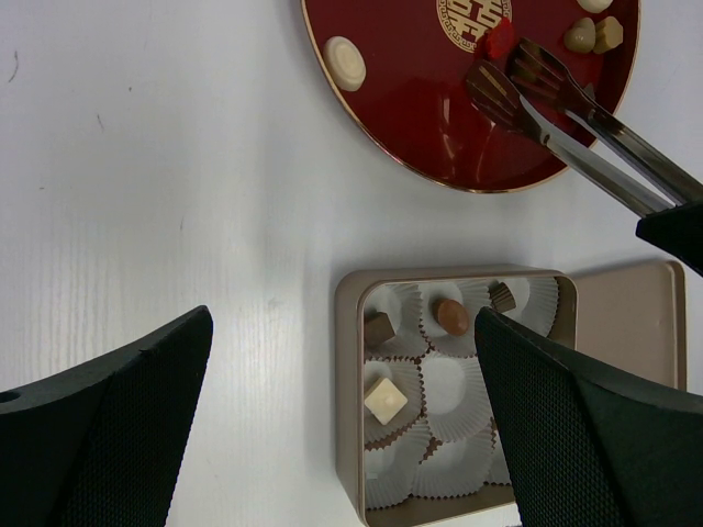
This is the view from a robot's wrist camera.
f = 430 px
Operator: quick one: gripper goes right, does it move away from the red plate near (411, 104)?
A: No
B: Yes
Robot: A
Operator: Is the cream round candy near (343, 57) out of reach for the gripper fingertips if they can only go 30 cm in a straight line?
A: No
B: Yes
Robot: A
